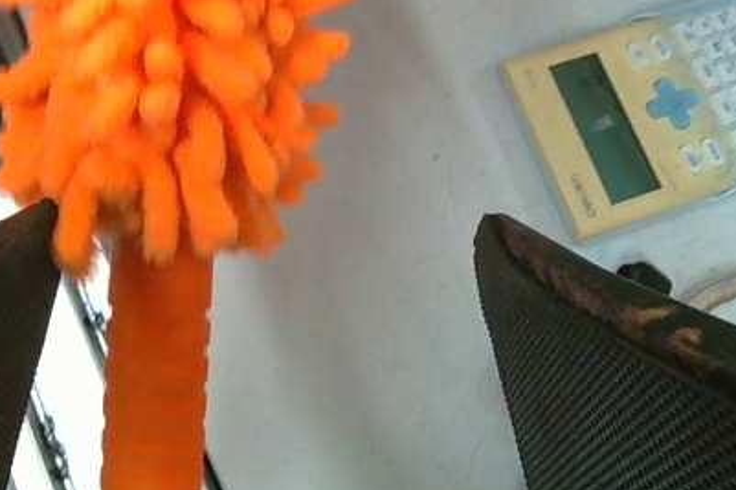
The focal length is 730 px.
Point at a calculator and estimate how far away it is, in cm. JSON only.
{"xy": [716, 94], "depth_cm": 29.0}
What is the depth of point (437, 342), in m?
0.27
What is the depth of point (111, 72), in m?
0.14
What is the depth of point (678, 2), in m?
0.32
